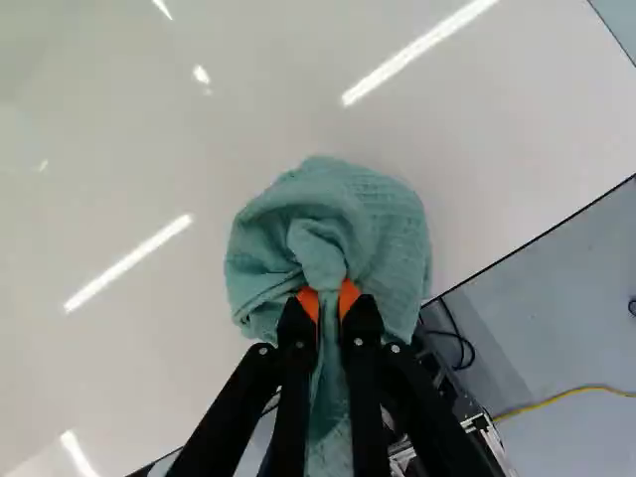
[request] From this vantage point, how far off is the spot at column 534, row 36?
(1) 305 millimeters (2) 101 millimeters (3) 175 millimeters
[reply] (3)
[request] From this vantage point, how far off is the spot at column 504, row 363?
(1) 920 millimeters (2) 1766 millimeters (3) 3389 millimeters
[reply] (1)
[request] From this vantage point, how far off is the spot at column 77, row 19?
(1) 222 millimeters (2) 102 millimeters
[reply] (1)
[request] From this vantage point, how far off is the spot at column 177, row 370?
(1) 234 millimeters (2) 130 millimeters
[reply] (1)
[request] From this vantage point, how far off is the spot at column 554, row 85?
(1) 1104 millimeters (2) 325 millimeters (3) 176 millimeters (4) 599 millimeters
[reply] (3)
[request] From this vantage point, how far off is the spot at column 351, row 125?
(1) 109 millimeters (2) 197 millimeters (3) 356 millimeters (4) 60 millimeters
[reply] (2)
